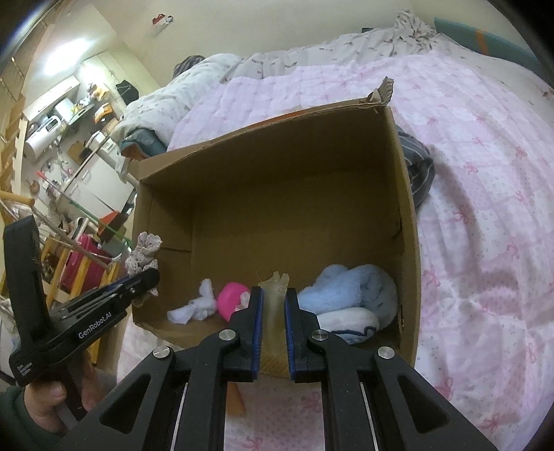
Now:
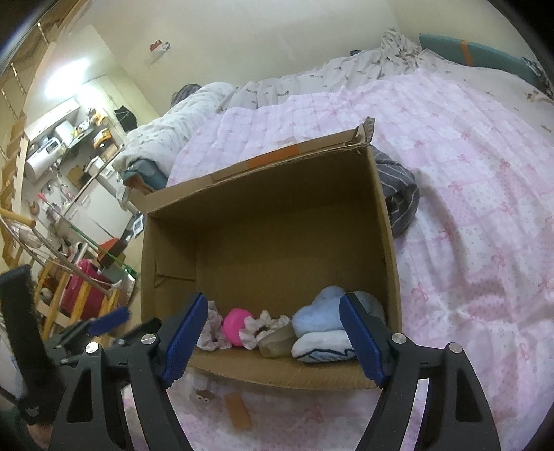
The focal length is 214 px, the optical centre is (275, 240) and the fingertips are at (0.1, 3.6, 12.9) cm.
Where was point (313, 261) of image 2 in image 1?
[317, 234]
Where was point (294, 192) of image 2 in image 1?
[300, 155]
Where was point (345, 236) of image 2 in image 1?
[354, 207]
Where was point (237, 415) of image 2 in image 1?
[230, 400]
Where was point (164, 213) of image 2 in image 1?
[158, 179]
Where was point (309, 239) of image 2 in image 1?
[313, 210]
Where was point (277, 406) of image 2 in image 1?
[271, 393]
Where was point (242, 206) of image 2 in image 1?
[242, 170]
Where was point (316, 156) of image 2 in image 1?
[328, 114]
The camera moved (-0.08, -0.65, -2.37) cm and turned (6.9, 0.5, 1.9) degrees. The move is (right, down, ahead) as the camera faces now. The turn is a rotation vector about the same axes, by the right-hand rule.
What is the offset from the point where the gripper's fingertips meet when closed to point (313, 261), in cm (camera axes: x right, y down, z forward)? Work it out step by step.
In image 1: (317, 234)
Lens distortion: small
With the camera's turn undone = (317, 234) rotated by (-6.9, -0.5, -1.9) degrees = (315, 258)
Shift in y = 258 - 261 = -3 px, too small to triangulate
Depth: about 25.0 cm
Right of the camera = (x - centre x) * depth / focal length = (313 - 275) * 25.0 / 214 = 4.4 cm
Down from the camera = (y - centre y) * depth / focal length = (261 - 240) * 25.0 / 214 = 2.5 cm
From the fingertips = (right, down, depth) - fingertips = (4.4, 2.5, 25.0) - (0.1, 3.6, 12.9) = (4.3, -1.1, 12.1) cm
Between the fingers? no
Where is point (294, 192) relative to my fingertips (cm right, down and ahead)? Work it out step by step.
In image 1: (300, 155)
Lens distortion: small
With the camera's turn undone = (300, 155) rotated by (-6.9, -0.5, -1.9) degrees = (295, 183)
Shift in y = 183 - 192 = -9 px, too small to triangulate
Depth: about 22.6 cm
Right of the camera: about 2.1 cm
Down from the camera: about -5.2 cm
From the fingertips = (right, down, depth) - fingertips = (2.1, -5.2, 22.6) - (0.1, 3.6, 12.9) = (2.0, -8.8, 9.7) cm
Between the fingers? no
